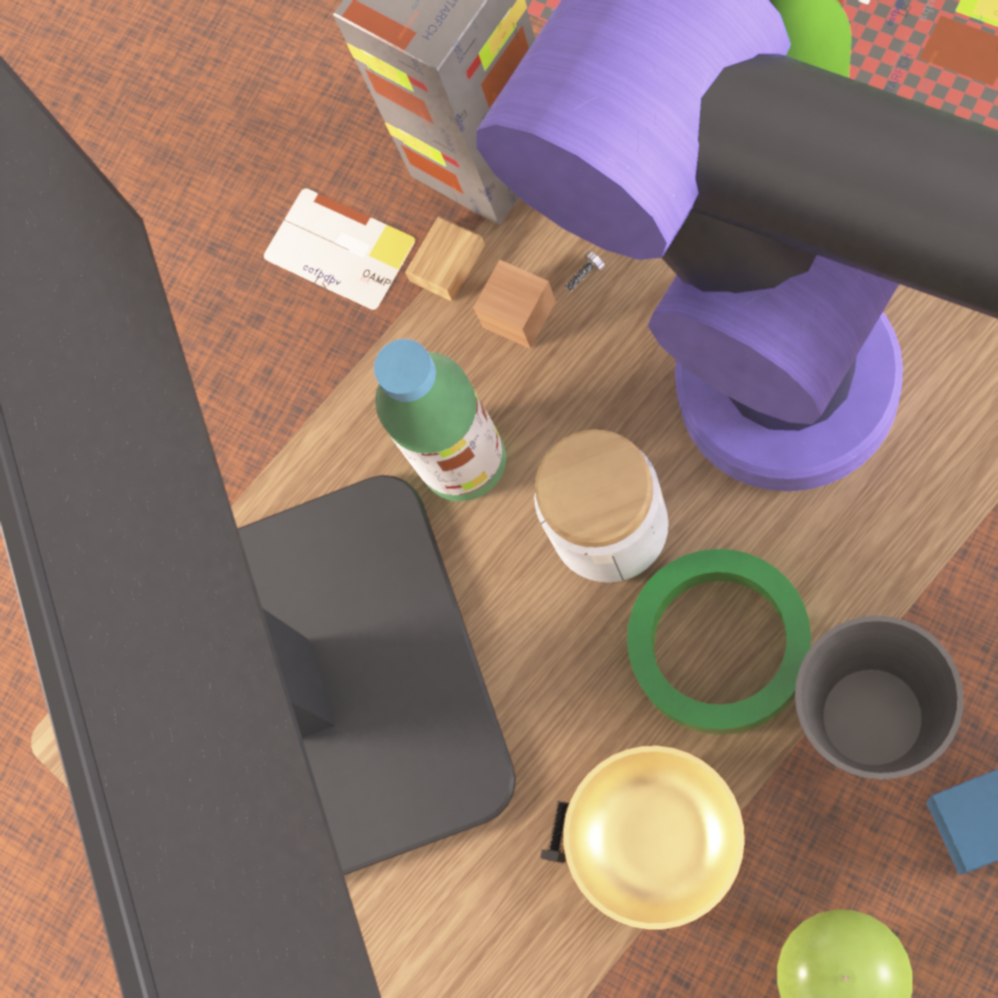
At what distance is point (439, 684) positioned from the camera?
3.293 ft

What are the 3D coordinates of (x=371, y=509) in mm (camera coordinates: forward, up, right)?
(1039, -6, -77)

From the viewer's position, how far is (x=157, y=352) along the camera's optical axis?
871 millimetres

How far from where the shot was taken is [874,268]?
2.477 feet

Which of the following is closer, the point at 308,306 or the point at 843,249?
the point at 843,249

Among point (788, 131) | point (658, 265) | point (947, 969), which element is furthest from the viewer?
point (658, 265)

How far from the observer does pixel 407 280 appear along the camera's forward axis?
1.09m

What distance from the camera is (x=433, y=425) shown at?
0.92 m

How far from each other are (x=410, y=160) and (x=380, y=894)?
0.45m

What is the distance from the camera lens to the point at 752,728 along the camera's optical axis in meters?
0.97

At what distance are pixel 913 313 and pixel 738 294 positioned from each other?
0.810 ft

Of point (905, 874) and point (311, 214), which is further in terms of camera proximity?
point (311, 214)

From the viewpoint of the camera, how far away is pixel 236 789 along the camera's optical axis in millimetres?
715

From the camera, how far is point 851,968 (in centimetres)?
87.4

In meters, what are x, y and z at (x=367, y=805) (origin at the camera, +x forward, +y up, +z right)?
(0.992, -0.177, -0.076)

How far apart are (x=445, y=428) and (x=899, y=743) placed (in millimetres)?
308

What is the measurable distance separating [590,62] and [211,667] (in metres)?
0.30
